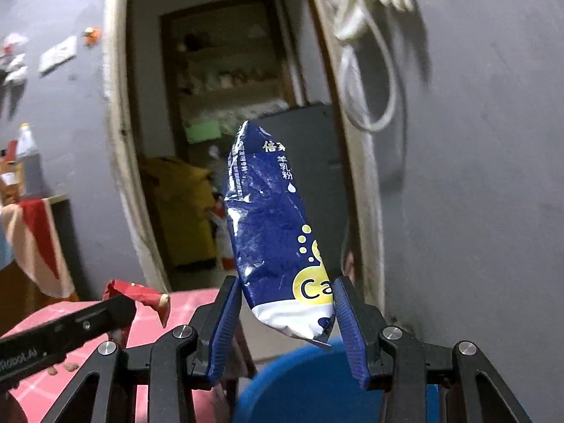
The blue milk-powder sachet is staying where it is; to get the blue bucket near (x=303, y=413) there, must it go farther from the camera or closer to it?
Closer.
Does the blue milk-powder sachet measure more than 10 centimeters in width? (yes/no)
No.
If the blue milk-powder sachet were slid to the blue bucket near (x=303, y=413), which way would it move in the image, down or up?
Down.
